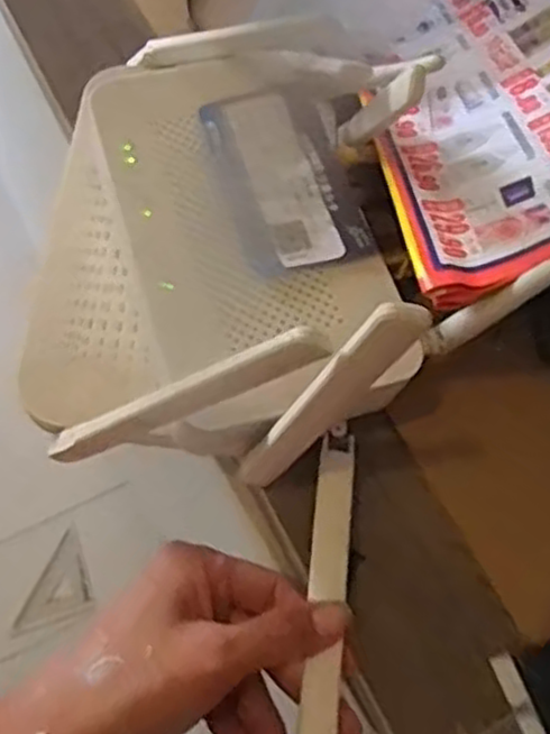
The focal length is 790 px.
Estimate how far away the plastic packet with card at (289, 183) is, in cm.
38.7
